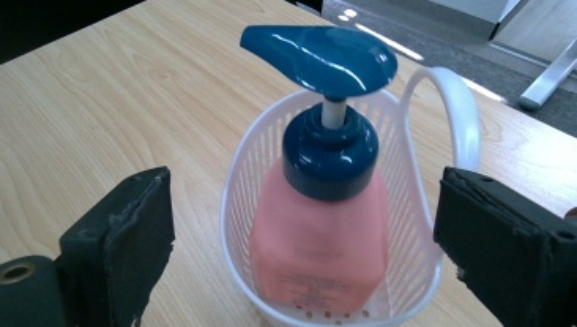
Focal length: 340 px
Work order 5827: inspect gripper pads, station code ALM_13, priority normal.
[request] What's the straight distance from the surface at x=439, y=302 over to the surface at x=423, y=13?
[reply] 155.9 centimeters.
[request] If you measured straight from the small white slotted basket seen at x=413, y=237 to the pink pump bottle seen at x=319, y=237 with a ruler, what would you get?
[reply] 5.3 centimeters.
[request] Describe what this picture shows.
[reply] A pink bottle with a dark blue pump top stands in a white slotted basket on a wood-grain table, between two black gripper fingers.
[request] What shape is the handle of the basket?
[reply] A curved loop
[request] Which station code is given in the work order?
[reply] The station code is ALM_13.
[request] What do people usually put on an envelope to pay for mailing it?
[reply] A postage stamp
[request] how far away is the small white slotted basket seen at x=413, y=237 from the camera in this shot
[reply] 16.7 centimeters.
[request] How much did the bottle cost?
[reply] I can't tell its price from the photo.
